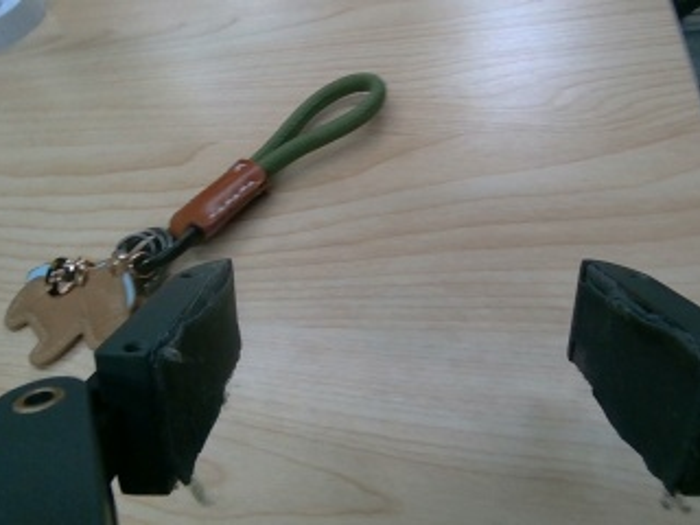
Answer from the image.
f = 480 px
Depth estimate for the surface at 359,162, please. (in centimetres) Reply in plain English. Its depth is about 19.0 cm.
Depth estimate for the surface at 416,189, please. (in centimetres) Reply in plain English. Its depth is about 17.7 cm.
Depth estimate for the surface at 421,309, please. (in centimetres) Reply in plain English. Its depth is about 15.1 cm.
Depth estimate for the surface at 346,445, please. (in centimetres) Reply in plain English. Its depth is about 13.4 cm.
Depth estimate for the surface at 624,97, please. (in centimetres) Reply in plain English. Its depth is about 18.0 cm.
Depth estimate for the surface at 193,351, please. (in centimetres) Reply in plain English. Its depth is about 7.8 cm.
